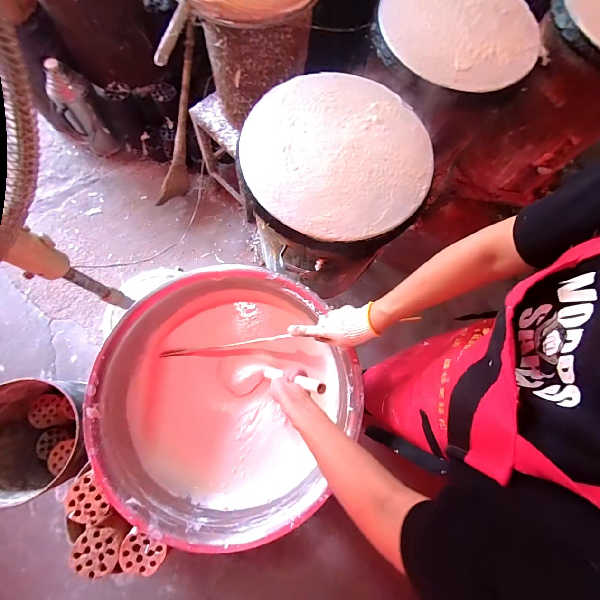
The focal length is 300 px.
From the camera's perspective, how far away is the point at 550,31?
81.4cm

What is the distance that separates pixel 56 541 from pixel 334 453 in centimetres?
146.8

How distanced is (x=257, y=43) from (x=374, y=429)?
98.7 centimetres

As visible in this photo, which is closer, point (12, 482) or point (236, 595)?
point (12, 482)

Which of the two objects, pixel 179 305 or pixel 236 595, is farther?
pixel 236 595

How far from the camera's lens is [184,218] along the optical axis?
143.8 cm

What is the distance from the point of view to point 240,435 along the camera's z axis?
0.677 metres

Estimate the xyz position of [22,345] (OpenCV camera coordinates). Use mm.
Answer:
(-1193, 197, 1286)

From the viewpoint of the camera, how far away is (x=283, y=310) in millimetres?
741

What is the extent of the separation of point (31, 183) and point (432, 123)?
85.7 centimetres

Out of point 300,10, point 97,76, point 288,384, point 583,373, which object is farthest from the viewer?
point 97,76

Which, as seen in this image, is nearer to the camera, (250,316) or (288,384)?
(288,384)

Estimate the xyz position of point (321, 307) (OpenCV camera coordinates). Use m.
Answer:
(0.046, 0.016, 0.649)

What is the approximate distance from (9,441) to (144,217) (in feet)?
3.209

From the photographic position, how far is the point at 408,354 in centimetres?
75.2

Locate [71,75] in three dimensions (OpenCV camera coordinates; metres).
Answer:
(-0.900, -0.885, 1.181)

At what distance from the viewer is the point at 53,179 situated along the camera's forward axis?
57.01 inches

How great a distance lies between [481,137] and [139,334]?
1.244 m

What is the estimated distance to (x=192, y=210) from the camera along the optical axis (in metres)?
1.456

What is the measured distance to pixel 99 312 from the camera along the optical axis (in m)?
1.306

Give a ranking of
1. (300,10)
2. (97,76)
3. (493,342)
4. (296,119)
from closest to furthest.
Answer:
(493,342), (296,119), (300,10), (97,76)

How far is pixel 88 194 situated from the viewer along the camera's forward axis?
143.6 cm

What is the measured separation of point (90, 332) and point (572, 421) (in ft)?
5.074
